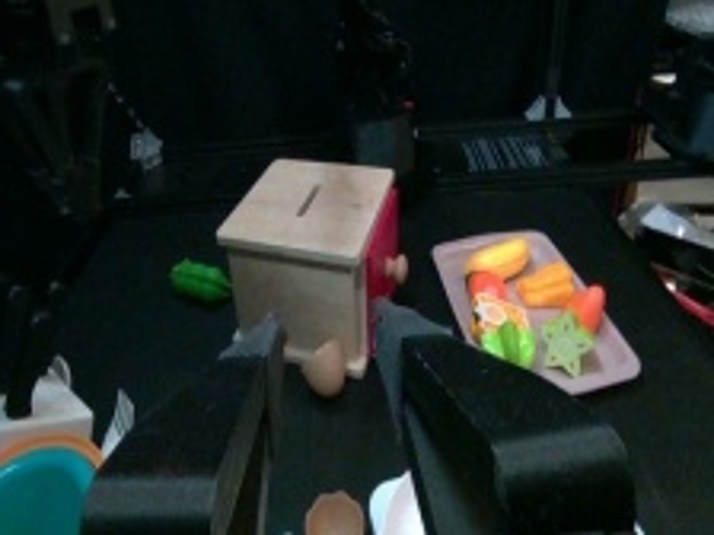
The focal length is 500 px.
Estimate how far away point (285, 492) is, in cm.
41.9
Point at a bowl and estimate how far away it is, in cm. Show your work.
Pixel: (333, 523)
Opposite edges: (307, 533), (361, 533)
Size in the image = 361 - 307 = 54 px
Physical size ~ 4.0 cm
Depth = focal length * physical size / size in the image = 500 * 4.0 / 54 = 37.0 cm
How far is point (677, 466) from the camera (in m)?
0.402
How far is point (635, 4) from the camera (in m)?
0.794
